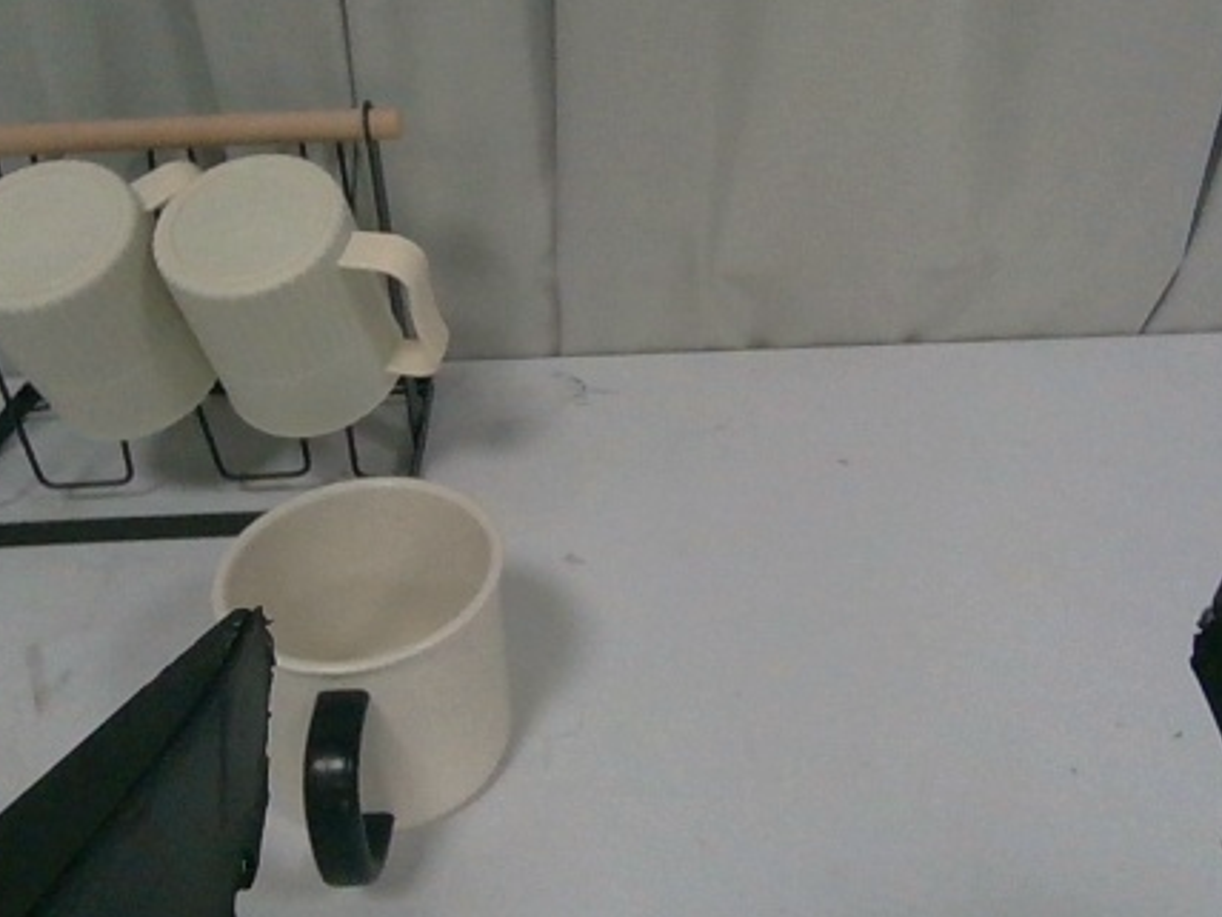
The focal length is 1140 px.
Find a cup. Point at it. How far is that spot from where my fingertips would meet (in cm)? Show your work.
Where the fingertips would meet: at (687, 615), depth ≈ 10.0 cm
Cup: at (372, 575), depth ≈ 43.7 cm
Forward = object depth - fingertip depth = 43.7 - 10.0 = 33.7 cm
Right of the fingertips ≈ -9.4 cm
Down from the fingertips ≈ 6.1 cm
Straight-line distance = √(forward² + right² + down²) = √(33.7² + (-9.4)² + 6.1²) = 35.5 cm
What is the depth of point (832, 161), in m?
0.569
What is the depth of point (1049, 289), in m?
0.624
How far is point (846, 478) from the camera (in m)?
0.544
